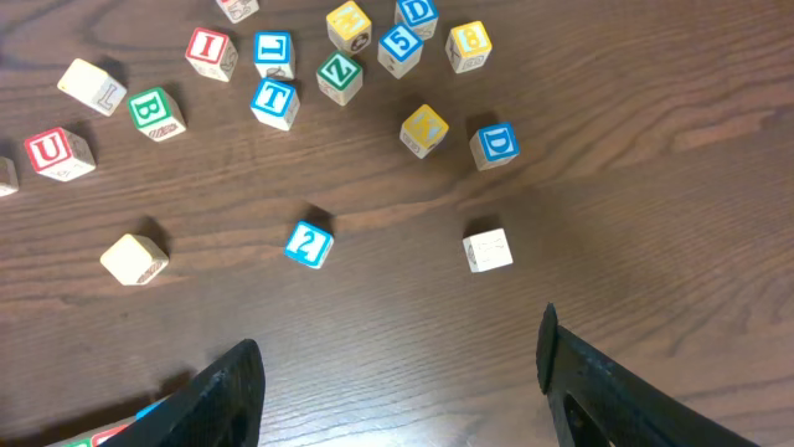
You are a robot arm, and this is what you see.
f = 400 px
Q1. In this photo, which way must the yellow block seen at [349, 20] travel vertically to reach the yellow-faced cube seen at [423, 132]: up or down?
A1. down

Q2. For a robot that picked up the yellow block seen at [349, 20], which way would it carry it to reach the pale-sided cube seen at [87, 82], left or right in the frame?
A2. left

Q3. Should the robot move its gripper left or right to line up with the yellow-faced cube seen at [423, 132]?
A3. right

